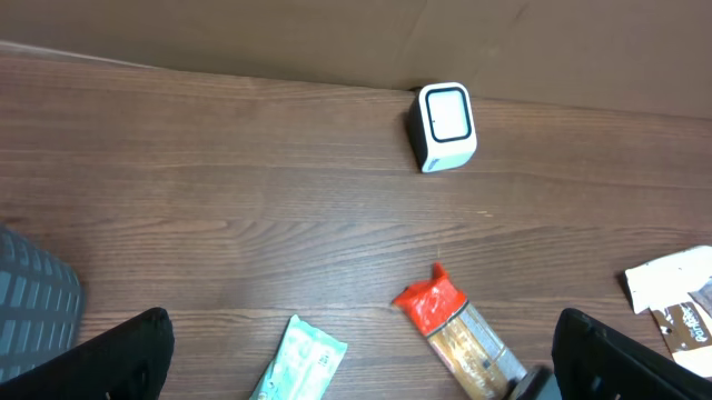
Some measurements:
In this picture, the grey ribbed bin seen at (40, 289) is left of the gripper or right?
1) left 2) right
1

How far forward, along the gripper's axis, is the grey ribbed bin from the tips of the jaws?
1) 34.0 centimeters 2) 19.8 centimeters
2

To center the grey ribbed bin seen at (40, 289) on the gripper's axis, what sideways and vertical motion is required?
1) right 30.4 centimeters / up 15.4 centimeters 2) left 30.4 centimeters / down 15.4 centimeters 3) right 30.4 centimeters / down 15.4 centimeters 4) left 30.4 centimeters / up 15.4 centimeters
2

